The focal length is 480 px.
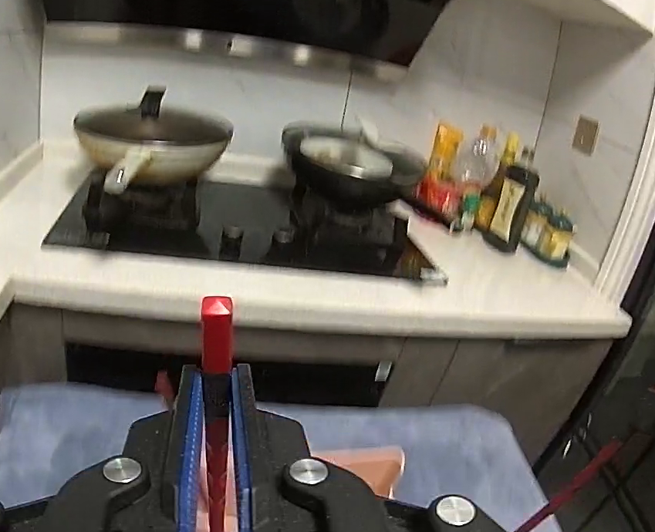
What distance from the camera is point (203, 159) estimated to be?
829 mm

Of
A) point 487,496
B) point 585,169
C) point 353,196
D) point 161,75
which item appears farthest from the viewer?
point 585,169

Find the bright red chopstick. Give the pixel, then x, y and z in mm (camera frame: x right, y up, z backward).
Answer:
(217, 341), at (-27, -19, -114)

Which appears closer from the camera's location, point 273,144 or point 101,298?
point 101,298

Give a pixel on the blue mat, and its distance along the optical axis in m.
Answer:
(76, 433), 0.467 m

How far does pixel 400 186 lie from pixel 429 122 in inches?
19.05

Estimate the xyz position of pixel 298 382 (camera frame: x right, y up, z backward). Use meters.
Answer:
(-0.047, -0.210, -0.839)

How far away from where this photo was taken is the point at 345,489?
0.076m

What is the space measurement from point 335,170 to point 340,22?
1.269 ft

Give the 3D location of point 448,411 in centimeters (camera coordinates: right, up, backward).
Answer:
(18.9, -21.3, -67.5)

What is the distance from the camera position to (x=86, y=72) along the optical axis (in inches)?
38.88

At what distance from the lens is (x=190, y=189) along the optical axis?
96.1 centimetres

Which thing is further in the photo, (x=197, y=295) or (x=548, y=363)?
(x=548, y=363)

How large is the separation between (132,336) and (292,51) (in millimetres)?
744

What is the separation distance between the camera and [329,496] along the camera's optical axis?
7.4cm

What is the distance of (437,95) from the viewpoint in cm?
124.1

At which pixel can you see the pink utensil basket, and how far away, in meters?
(369, 460), 0.385 meters

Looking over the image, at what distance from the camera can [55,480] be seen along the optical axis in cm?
40.3

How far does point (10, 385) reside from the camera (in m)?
0.658

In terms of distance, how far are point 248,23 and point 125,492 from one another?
3.514 ft
